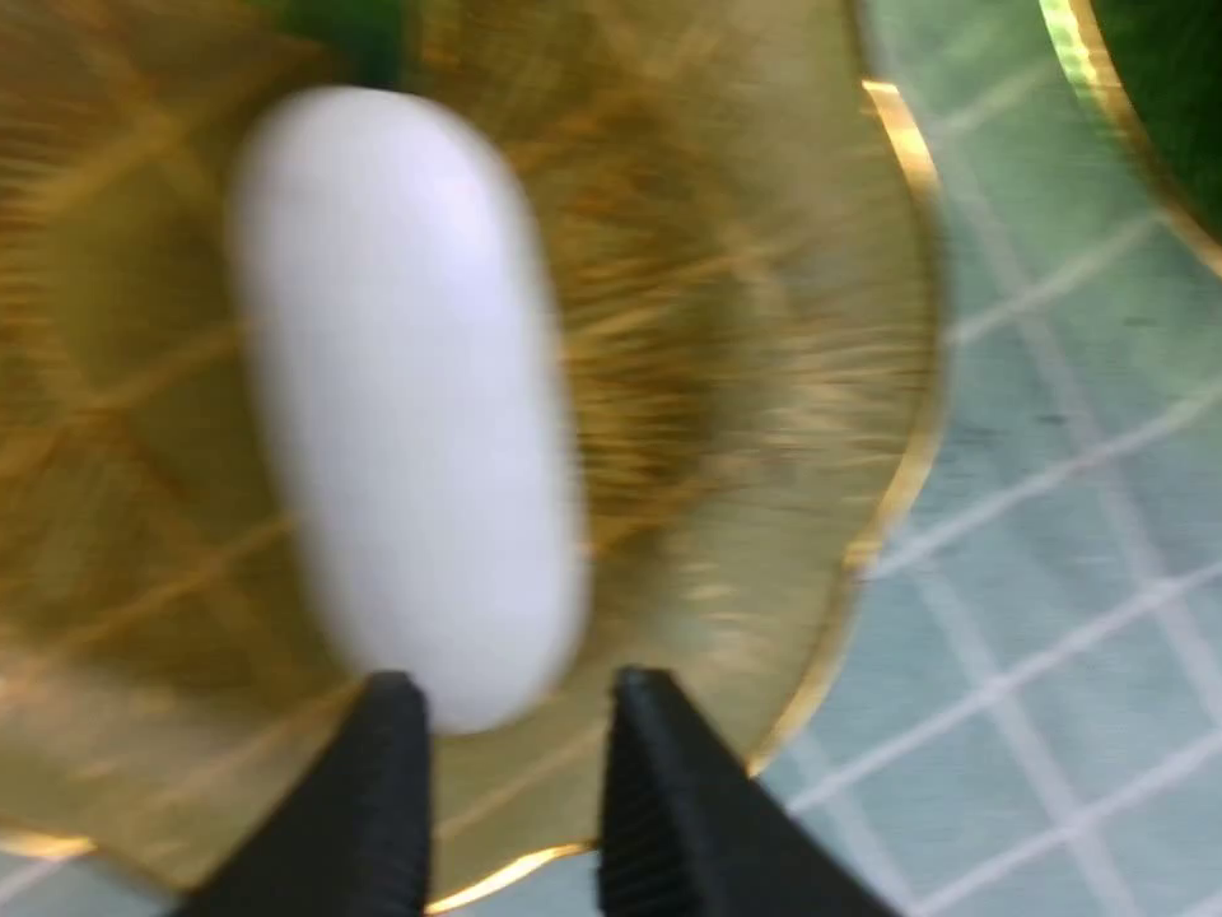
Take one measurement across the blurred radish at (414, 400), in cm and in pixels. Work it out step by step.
Actual size ≈ 12.5 cm
Endpoints: (350, 87), (483, 730)
Apparent size = sqrt((483 - 350)^2 + (730 - 87)^2) = 657 px
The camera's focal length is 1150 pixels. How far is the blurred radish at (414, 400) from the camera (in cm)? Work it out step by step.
Depth = focal length * actual size / apparent size = 1150 * 12.5 / 657 = 21.9 cm
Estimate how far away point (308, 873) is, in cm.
7.8
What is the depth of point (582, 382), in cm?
25.5
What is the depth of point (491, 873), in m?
0.24
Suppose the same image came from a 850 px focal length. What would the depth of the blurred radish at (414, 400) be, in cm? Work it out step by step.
Depth = focal length * actual size / apparent size = 850 * 12.5 / 657 = 16.2 cm
